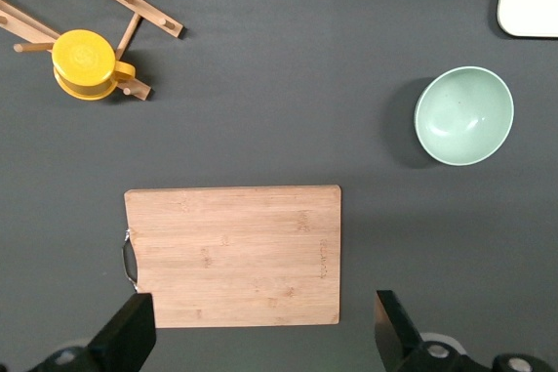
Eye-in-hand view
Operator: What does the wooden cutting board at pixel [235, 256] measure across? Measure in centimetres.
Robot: About 32.5 cm
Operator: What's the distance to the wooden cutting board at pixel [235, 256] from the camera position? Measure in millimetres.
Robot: About 601 mm
